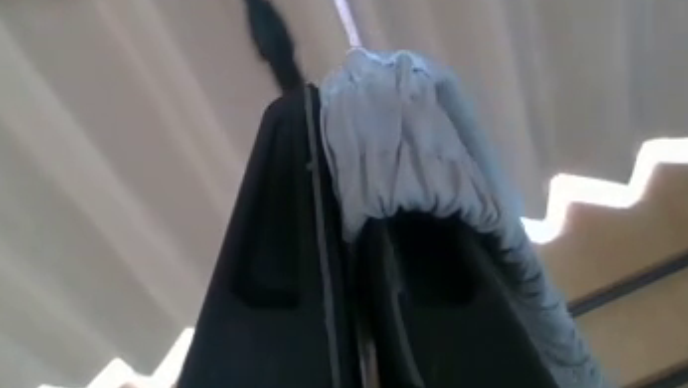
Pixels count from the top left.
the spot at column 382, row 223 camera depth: 99 mm
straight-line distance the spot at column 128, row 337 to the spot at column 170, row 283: 164 mm
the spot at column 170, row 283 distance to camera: 1158 mm
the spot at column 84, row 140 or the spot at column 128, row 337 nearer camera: the spot at column 84, row 140
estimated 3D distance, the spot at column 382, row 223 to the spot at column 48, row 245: 1035 mm
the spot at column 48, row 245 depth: 1016 mm
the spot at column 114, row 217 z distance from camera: 1010 mm
